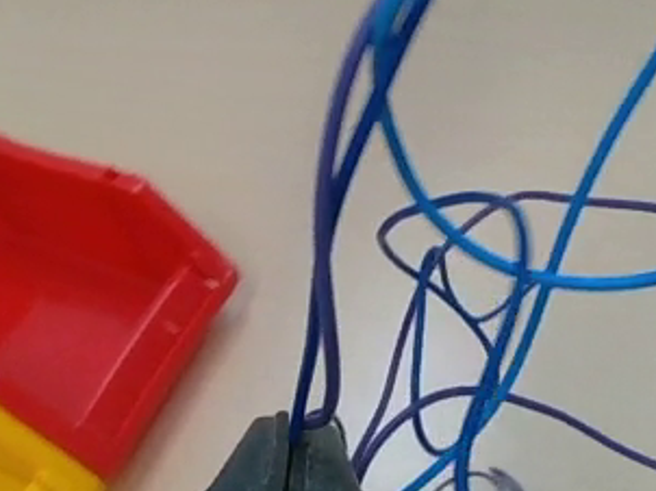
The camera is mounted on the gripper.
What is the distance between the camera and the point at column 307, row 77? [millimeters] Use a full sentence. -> The distance from the camera to the point at column 307, row 77 is 535 mm.
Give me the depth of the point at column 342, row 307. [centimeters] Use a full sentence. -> From the viewpoint of this photo, the point at column 342, row 307 is 43.3 cm away.
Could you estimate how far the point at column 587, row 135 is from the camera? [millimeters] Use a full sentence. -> The distance between the lens and the point at column 587, row 135 is 482 mm.
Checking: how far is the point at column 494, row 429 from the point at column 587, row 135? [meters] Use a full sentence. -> From the point at column 494, row 429 to the point at column 587, row 135 it is 0.187 m.
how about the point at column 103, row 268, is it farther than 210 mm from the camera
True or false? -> true
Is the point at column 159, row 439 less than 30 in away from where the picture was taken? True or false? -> true
